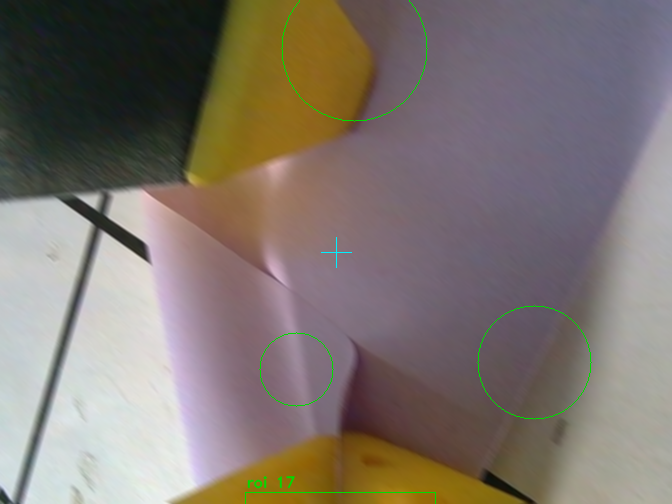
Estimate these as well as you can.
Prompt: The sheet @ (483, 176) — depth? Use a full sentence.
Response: Along the camera's viewing axis, the sheet @ (483, 176) is 85 millimetres out.

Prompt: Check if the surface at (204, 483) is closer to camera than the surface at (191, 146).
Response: No.

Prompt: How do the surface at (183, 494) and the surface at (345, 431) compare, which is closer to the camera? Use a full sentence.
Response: Measured from the camera, the closer of the surface at (183, 494) and the surface at (345, 431) is the surface at (345, 431).

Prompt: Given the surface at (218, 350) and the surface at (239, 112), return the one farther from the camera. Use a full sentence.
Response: Comparing the surface at (218, 350) with the surface at (239, 112), the object at greater depth is the surface at (218, 350).

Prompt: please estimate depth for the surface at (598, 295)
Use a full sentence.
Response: The distance between the camera and the surface at (598, 295) comes out to 74 millimetres.

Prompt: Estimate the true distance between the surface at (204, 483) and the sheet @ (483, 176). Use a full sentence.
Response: Measured point to point, the surface at (204, 483) and the sheet @ (483, 176) are 89 millimetres apart.

